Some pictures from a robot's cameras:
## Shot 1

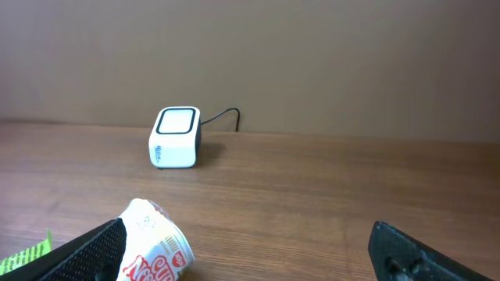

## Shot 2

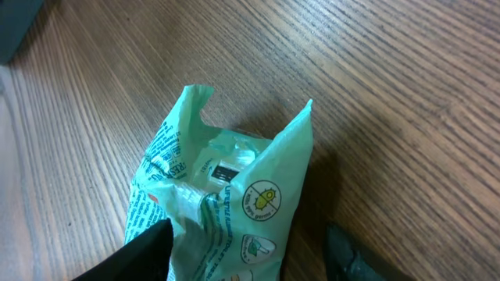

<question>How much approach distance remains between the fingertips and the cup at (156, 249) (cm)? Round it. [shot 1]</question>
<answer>9</answer>
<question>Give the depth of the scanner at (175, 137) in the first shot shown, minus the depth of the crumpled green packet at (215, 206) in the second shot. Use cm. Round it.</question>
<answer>40</answer>
